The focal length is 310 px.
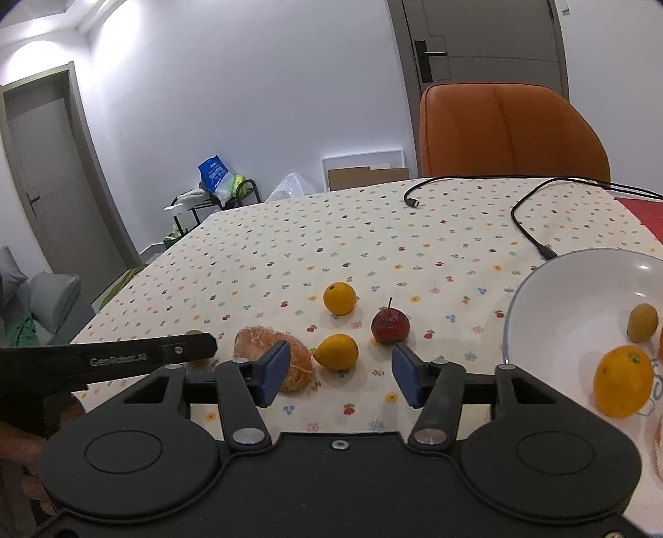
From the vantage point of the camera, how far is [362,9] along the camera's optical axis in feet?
3.732

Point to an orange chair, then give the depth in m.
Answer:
(509,132), 0.532 m

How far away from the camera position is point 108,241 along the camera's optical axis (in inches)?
84.89

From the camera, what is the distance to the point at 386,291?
0.832 feet

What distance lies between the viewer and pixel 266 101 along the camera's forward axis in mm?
1545

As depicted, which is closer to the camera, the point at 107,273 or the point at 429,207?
the point at 429,207

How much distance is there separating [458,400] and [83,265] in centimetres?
282.7

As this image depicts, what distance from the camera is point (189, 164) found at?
1.891 meters

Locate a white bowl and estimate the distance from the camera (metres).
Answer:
(538, 289), 0.168 metres

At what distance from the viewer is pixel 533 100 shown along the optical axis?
49.8 cm

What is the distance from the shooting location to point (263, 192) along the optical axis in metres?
1.890

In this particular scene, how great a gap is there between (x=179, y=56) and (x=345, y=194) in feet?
6.306

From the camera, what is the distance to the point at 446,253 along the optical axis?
28.4 centimetres

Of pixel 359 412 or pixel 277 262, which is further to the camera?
pixel 277 262

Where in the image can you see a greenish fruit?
(642, 323)

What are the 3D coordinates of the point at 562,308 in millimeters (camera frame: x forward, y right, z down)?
(167, 147, 23)

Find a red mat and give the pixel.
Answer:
[642, 211]

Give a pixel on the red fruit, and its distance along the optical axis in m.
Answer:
(389, 326), 0.200 m

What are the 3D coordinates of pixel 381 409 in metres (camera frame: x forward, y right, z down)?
(0.164, 0.023, 0.077)

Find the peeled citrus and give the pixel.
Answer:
[298, 364]

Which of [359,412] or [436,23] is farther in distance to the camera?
[436,23]

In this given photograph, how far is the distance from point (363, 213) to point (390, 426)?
0.296 meters

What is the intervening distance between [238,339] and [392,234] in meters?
0.198
